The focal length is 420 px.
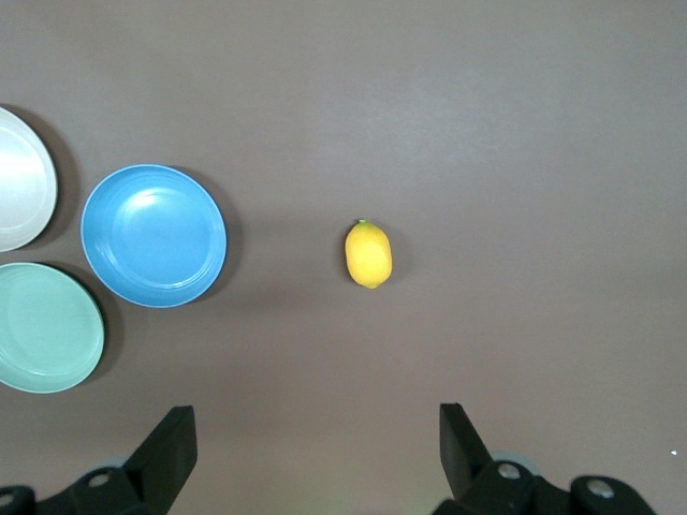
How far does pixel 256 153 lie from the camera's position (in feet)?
1.86

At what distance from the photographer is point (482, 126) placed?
1.821 feet

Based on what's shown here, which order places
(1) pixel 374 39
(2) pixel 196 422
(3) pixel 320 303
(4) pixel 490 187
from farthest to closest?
1. (2) pixel 196 422
2. (3) pixel 320 303
3. (4) pixel 490 187
4. (1) pixel 374 39

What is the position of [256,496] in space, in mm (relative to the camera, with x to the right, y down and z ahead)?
(-149, 392, 681)

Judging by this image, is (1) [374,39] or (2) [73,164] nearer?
(1) [374,39]

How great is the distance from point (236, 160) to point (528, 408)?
1.880ft

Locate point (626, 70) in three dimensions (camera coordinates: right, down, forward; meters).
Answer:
(0.366, -0.247, 0.538)

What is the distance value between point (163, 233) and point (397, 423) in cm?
45.3

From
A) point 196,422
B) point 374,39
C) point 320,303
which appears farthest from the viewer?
point 196,422

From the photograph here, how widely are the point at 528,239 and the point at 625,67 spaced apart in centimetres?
25.2

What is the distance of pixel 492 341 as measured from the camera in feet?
2.03

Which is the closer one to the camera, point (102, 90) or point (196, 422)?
point (102, 90)

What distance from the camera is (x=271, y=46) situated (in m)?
0.54

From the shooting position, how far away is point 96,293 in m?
0.61

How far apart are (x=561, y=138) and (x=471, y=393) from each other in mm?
390

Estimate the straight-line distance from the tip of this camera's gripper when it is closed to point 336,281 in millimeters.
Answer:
440

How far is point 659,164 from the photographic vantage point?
0.56m

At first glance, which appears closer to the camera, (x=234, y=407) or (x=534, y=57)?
(x=534, y=57)

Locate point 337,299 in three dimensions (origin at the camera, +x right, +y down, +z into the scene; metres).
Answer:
(-0.013, 0.060, 0.609)

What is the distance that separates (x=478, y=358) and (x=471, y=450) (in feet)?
1.78

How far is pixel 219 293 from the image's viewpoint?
24.00 inches

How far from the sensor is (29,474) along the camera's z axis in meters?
0.68

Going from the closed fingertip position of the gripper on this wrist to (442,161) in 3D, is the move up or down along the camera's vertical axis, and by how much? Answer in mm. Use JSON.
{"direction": "up", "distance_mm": 193}

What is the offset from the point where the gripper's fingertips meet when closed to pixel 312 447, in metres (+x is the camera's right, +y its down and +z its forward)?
(-0.042, 0.242, 0.497)

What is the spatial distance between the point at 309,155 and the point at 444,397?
41.6 cm

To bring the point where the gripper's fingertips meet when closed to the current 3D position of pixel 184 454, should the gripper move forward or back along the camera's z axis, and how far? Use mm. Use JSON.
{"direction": "back", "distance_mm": 26}

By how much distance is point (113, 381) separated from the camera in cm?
64.2
